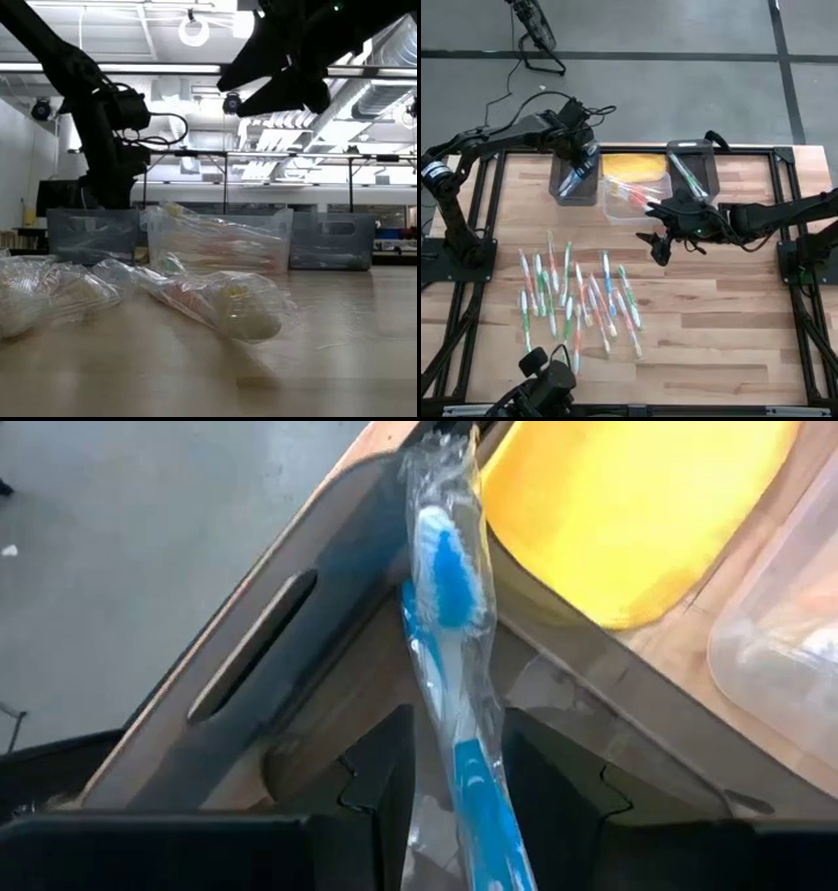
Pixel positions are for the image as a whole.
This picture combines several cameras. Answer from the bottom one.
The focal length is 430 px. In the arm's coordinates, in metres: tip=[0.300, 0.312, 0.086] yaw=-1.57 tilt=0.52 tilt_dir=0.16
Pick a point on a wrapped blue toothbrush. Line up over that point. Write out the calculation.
Wrapped blue toothbrush: pixel (449, 591)
Spot straight below the gripper: (461, 733)
Gap right in the picture ≈ -0.002 m
Gap up in the picture ≈ 0.031 m
Picture right, in the arm's axes = (cos(yaw), sin(yaw)) = (cos(-1.57), sin(-1.57)) = (0.001, -1.000)
Picture up, in the arm's axes = (-sin(yaw), cos(yaw)) = (1.000, 0.001)
Move = gap right × picture right + gap up × picture up = -0.002 × (0.001, -1.000) + 0.031 × (1.000, 0.001) = (0.031, 0.002) m
Goal = tip + move = (0.300, 0.312) + (0.031, 0.002) = (0.331, 0.314) m
Distance to move = √(0.031² + 0.002²) = 0.031 m
Lined up already (within 0.02 m)? 0.031 ≥ 0.02, so no
